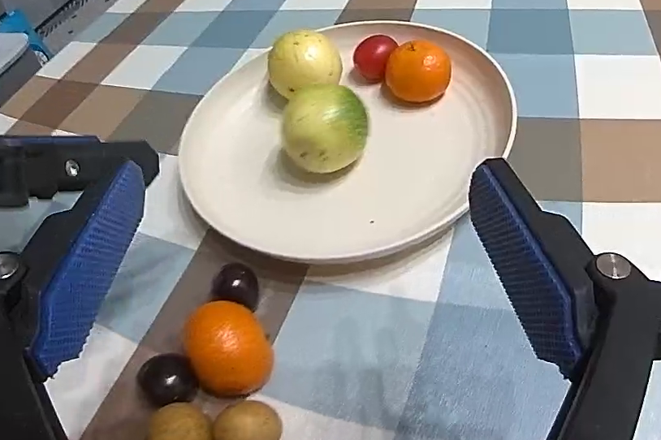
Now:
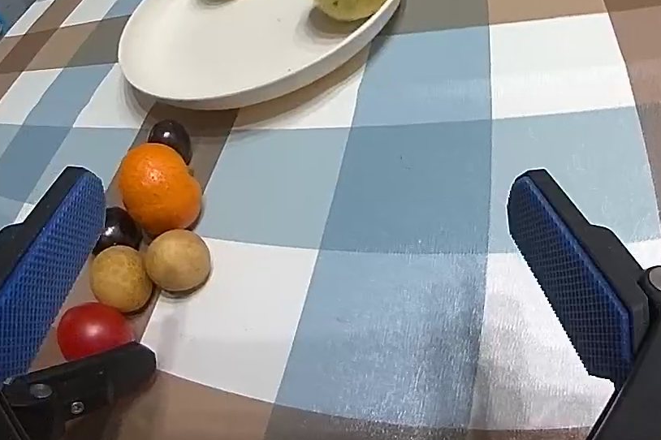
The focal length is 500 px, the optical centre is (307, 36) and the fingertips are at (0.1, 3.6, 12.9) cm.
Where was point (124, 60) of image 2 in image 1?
[184, 171]
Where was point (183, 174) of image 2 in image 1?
[256, 342]
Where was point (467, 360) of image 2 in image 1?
out of view
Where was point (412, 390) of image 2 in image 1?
out of view
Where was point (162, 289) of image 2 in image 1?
out of view
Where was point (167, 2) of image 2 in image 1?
[231, 102]
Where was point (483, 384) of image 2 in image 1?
out of view
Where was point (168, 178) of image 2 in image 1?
[242, 347]
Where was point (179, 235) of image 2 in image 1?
[252, 408]
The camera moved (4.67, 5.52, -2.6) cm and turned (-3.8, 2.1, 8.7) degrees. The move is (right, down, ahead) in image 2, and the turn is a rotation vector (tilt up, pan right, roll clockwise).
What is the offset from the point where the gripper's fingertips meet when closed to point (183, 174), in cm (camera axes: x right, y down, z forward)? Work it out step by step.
Match in image 1: (256, 342)
Lens distortion: too large to triangulate
Depth by eye: about 20.8 cm
Right of the camera: about -5.4 cm
Down from the camera: about 6.0 cm
Offset = (right, down, depth) - fingertips = (-5.4, 6.0, 20.8) - (0.1, 3.6, 12.9) = (-5.5, 2.4, 7.9) cm
Between the fingers? no
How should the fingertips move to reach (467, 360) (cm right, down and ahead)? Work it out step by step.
Match in image 1: out of view, so can't triangulate
Depth by eye: about 13.2 cm
Right of the camera: about 5.2 cm
Down from the camera: about 10.6 cm
Offset = (right, down, depth) - fingertips = (5.2, 10.6, 13.2) - (0.1, 3.6, 12.9) = (5.1, 7.0, 0.3) cm
Between the fingers? no
